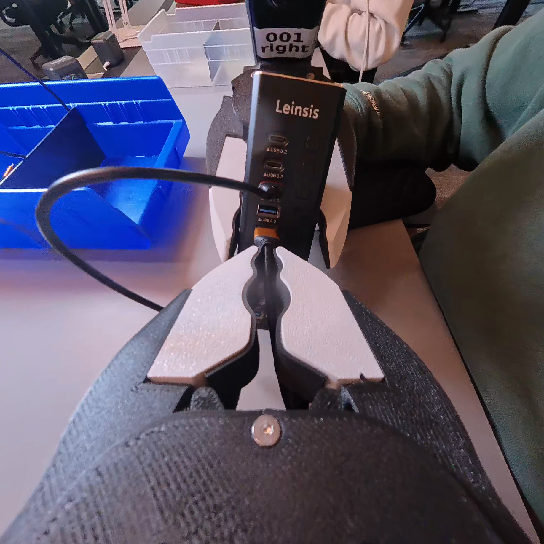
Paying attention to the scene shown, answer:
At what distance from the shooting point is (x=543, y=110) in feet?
0.599

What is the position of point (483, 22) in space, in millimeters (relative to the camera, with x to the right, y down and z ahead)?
(2253, -2662, 2526)

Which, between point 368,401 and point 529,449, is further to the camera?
point 529,449

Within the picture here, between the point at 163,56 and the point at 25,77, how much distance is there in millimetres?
3427

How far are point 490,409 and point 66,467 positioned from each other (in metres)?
0.255

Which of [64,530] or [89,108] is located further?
[89,108]

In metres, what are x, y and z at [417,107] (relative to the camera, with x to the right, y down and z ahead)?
(0.167, -0.190, 0.273)

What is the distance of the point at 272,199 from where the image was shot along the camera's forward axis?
0.138 metres

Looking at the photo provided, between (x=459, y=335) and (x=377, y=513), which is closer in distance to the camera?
(x=377, y=513)

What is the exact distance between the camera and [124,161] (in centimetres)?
37.7

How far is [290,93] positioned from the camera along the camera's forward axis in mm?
115

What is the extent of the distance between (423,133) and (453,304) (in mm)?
207

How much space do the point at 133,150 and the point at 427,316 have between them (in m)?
0.462

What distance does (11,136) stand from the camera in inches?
14.15

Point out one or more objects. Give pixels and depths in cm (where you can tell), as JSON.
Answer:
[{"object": "clear plastic bin", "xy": [193, 50]}, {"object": "blue divided bin", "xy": [76, 167]}, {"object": "black USB hub", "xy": [294, 130], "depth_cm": 12.2}]

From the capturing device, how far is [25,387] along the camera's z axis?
214 mm

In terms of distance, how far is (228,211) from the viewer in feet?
0.537

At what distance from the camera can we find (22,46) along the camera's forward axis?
2.897 m
